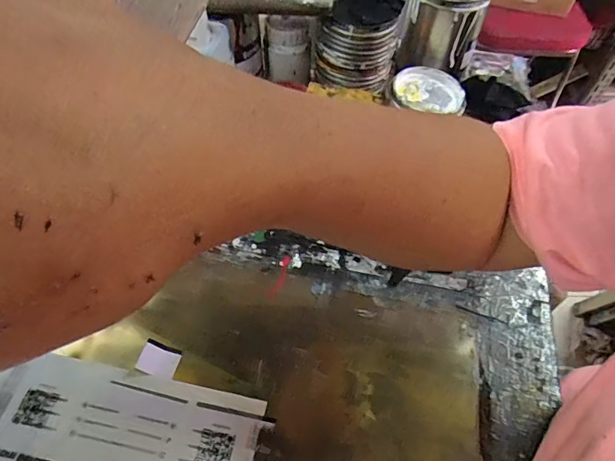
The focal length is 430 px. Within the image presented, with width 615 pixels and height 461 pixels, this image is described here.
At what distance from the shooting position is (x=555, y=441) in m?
0.32

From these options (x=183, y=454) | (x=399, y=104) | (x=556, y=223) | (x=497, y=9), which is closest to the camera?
(x=556, y=223)

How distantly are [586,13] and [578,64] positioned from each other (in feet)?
0.99

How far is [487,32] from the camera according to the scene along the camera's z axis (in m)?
1.63

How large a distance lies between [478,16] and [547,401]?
19.27 inches

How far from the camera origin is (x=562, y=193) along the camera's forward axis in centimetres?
23.6

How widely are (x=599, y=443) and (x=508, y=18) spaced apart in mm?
1678

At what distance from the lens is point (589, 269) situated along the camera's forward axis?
0.24 m

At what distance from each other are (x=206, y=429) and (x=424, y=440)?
27.8cm

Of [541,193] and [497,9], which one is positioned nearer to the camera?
[541,193]

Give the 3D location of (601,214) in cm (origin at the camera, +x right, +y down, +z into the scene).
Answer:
(15.5, -0.8, 22.7)

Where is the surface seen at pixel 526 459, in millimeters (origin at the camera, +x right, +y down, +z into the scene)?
(201, 210, 390)

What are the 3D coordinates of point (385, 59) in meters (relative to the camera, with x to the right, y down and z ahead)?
(0.104, -0.226, 0.577)

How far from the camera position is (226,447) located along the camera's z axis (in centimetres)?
39.6

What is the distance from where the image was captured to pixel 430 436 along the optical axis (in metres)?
0.52

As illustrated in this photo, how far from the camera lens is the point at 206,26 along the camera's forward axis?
397 millimetres

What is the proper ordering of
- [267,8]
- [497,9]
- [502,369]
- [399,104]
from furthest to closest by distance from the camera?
[497,9] > [399,104] > [267,8] > [502,369]

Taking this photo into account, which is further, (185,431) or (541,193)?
(185,431)

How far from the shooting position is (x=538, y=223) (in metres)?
0.24

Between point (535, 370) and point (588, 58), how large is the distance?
1.84 m

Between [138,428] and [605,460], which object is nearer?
[605,460]

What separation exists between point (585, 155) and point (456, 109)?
38.2 centimetres

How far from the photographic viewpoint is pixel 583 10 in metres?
1.56
